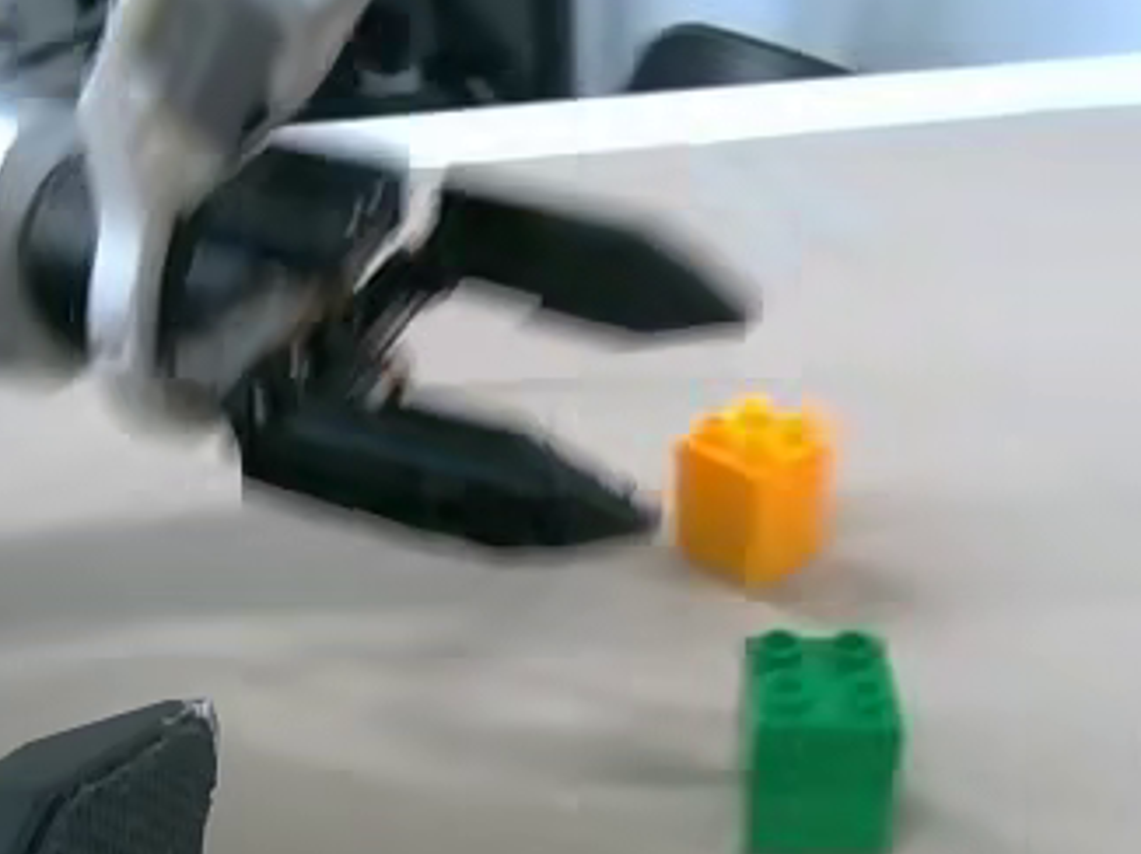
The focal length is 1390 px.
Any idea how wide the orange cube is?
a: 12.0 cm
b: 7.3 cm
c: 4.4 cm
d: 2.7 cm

c

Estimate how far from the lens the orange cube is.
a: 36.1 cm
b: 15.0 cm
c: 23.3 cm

a

